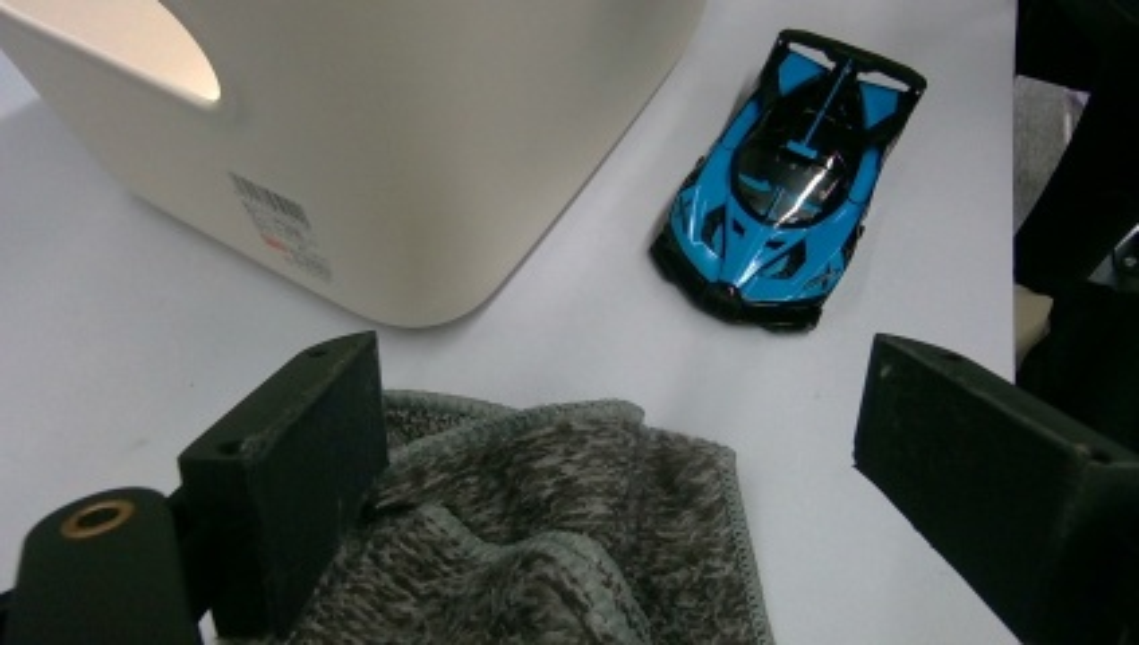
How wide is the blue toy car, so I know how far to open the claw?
~6.3cm.
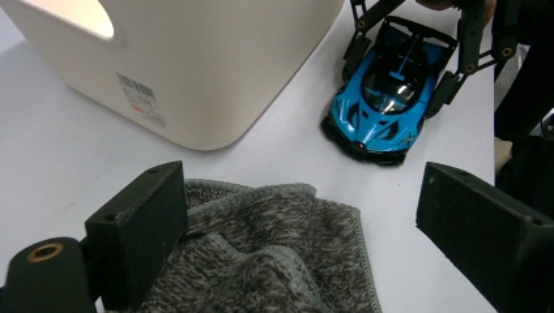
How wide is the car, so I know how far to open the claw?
~6.0cm.
